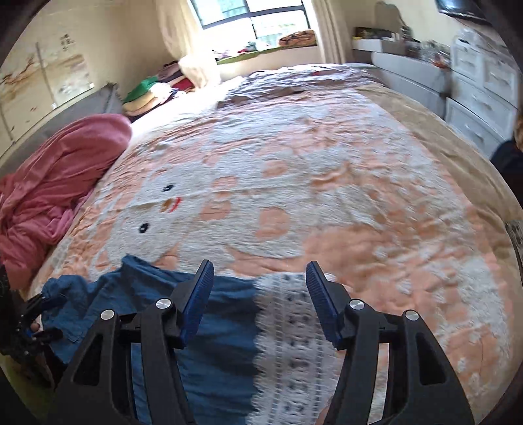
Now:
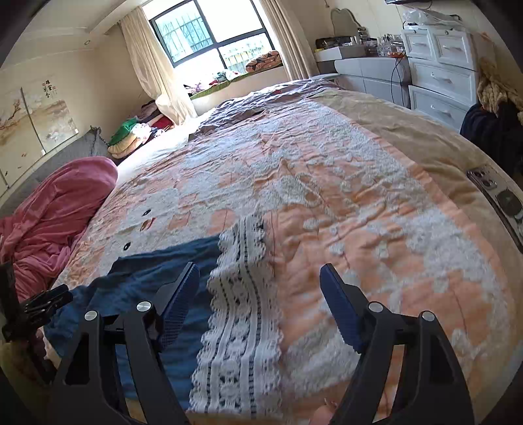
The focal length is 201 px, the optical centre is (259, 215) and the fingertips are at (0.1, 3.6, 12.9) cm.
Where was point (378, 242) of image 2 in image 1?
[438, 285]
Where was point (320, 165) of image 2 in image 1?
[386, 180]
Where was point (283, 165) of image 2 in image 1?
[346, 169]
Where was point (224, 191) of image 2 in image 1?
[273, 184]
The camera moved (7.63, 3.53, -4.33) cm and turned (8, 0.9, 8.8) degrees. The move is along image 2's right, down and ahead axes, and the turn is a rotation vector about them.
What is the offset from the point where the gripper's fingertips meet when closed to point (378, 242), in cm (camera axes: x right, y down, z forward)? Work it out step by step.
Match in image 1: (438, 285)
Lens distortion: too large to triangulate
Depth by eye ≈ 17.2 cm
Right of the camera ≈ 11.6 cm
Down from the camera ≈ 2.7 cm
Offset = (right, down, depth) - fingertips = (11.6, 2.7, 17.2) - (0.1, 3.6, 12.9) = (11.5, -0.9, 4.3) cm
Would closing now pinch that exact spot? no
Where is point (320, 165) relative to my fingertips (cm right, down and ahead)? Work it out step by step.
Match in image 1: (386, 180)
Lens distortion: too large to triangulate
Depth by eye ≈ 30.0 cm
Right of the camera ≈ 9.6 cm
Down from the camera ≈ -7.8 cm
Offset = (right, down, depth) - fingertips = (9.6, -7.8, 30.0) - (0.1, 3.6, 12.9) = (9.5, -11.4, 17.1) cm
Would closing now pinch that exact spot? no
